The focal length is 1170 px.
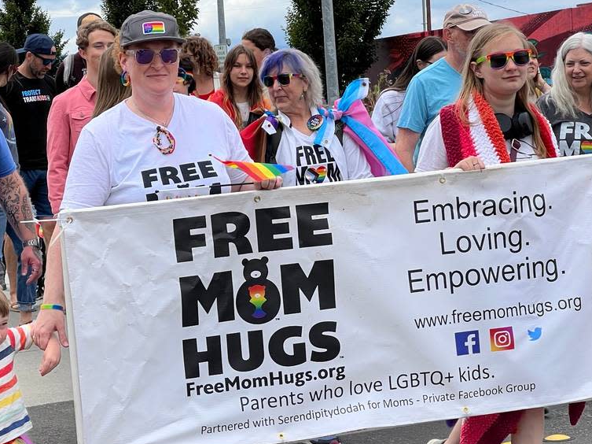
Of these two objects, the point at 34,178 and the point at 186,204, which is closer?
the point at 186,204

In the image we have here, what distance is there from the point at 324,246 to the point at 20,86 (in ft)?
18.8

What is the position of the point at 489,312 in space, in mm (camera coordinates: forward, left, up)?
(4416, -731, -340)

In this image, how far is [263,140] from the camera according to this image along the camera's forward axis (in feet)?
18.7

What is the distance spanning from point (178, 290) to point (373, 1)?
1196 inches

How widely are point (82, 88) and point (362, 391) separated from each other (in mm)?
2808

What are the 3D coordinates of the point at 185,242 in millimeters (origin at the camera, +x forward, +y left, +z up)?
(4076, 385, -73)

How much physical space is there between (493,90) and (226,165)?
1.20 m

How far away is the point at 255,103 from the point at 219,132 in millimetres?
3093

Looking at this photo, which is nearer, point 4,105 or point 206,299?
point 206,299

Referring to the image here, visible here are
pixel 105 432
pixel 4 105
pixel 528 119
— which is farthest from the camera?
pixel 4 105

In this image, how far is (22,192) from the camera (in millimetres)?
5957

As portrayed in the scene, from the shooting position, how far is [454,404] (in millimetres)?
4355

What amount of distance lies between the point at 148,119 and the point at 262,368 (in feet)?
3.25

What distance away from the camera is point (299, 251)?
4214mm

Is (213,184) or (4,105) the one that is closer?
(213,184)

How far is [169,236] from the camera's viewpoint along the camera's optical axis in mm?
4060

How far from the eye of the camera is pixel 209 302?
4088 mm

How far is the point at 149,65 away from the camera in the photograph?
4.20 metres

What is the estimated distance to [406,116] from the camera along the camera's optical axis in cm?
629

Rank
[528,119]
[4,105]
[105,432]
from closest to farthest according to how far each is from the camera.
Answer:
[105,432] < [528,119] < [4,105]

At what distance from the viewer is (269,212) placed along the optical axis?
4180 millimetres

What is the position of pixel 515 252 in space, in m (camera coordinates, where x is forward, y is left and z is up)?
(4.46, -0.84, -0.12)
